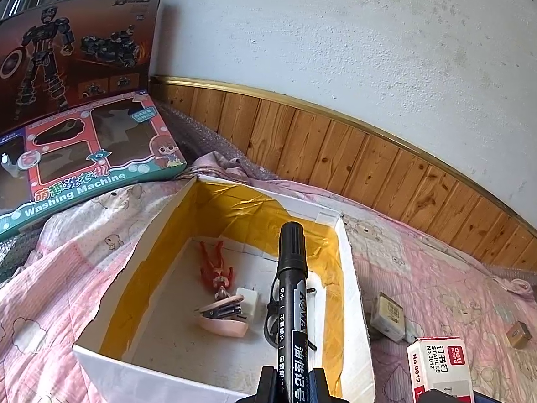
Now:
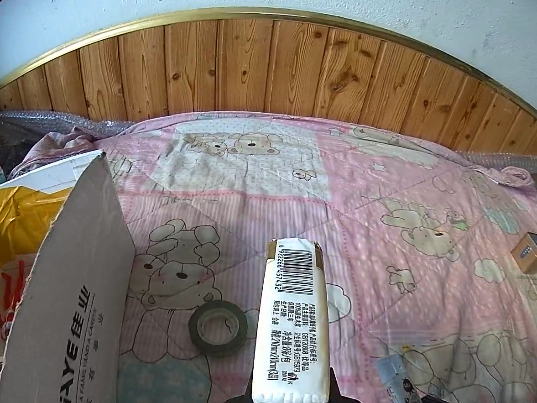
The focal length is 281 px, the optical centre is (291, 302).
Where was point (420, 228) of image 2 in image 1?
[456, 307]
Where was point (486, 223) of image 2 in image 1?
[493, 313]
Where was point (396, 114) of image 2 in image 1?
[451, 231]
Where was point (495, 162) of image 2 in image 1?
[508, 275]
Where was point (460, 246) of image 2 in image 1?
[476, 322]
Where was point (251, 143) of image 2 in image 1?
[365, 229]
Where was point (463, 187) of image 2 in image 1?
[482, 288]
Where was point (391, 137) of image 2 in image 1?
[443, 247]
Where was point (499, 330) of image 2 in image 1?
[493, 367]
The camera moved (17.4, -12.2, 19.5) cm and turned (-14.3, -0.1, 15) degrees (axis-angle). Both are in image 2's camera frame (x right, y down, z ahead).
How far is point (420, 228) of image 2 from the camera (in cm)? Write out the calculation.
Same point in image 1: (456, 307)
Lens distortion: too large to triangulate
Depth by eye ≈ 33.6 cm
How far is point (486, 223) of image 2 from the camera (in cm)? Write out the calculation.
Same point in image 1: (493, 313)
Lens distortion: too large to triangulate
Depth by eye ≈ 38.0 cm
